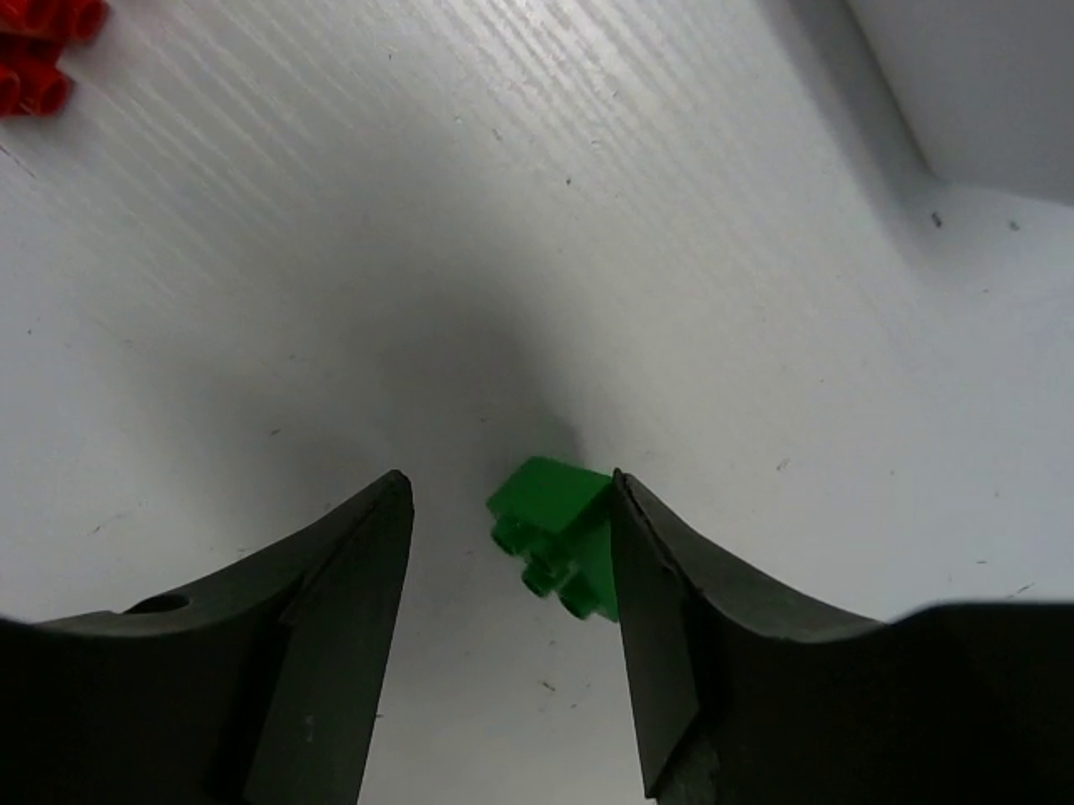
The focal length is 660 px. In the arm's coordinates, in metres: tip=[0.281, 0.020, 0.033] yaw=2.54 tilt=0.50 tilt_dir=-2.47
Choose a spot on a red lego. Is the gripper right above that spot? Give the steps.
Red lego: at (39, 29)
Where the gripper would land: (499, 438)
Error right in the image ≈ -0.079 m
Error up in the image ≈ 0.090 m
Image right, in the arm's axes = (cos(yaw), sin(yaw)) = (cos(2.54), sin(2.54)) = (-0.824, 0.566)
Image up, in the arm's axes = (-sin(yaw), cos(yaw)) = (-0.566, -0.824)
Move = error right * image right + error up * image up = -0.079 * (-0.824, 0.566) + 0.090 * (-0.566, -0.824) = (0.014, -0.119) m
Goal = tip + move = (0.281, 0.020) + (0.014, -0.119) = (0.295, -0.099) m
Distance to move = sqrt(0.014^2 + (-0.119)^2) = 0.120 m
Lined up (within 0.02 m)? 0.120 >= 0.02, so no
